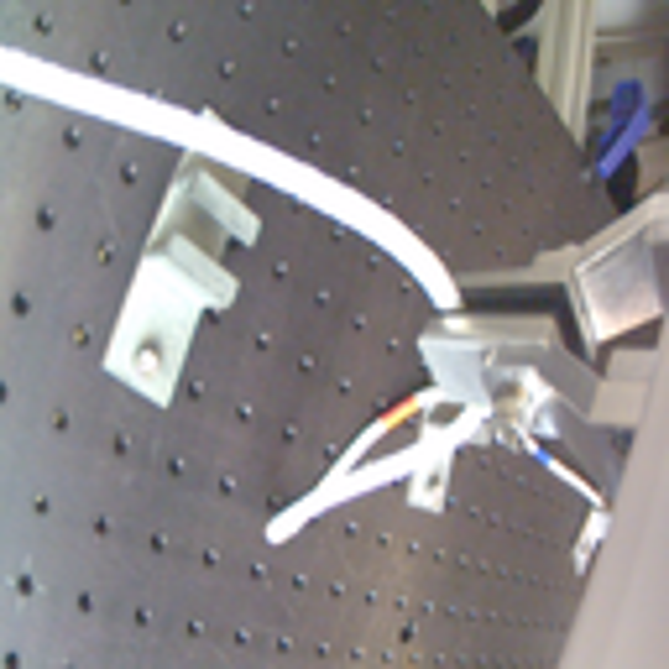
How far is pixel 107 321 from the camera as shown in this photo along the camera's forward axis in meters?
0.197

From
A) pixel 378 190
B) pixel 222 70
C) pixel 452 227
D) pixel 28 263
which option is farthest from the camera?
pixel 452 227

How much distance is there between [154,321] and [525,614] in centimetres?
32.6

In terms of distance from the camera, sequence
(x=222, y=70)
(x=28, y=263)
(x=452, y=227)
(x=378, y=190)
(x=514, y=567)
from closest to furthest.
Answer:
(x=28, y=263)
(x=222, y=70)
(x=378, y=190)
(x=452, y=227)
(x=514, y=567)

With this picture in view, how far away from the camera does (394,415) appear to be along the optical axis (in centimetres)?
28.6

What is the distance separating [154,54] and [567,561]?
415mm

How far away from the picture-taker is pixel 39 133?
17.7cm

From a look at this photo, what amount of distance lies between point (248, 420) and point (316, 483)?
4.5 centimetres

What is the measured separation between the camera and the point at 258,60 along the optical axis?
0.233 m

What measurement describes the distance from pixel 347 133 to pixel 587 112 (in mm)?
332

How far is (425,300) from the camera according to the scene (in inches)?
11.95

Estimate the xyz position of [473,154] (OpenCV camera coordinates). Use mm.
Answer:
(87, -85, 326)

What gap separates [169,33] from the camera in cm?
20.8

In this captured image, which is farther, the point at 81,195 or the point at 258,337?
the point at 258,337

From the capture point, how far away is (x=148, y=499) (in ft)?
0.686

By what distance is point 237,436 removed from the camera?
0.765ft

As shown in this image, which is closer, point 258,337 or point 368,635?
point 258,337

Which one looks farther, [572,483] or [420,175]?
[572,483]

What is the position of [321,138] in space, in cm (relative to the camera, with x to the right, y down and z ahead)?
(-0.5, -7.1, 25.5)

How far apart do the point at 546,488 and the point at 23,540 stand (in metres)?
0.351

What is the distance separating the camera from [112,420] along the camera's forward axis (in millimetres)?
199

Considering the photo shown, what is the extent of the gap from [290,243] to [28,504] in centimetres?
13.7

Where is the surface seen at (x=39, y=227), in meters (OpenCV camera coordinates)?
(-0.104, -0.030, 0.179)
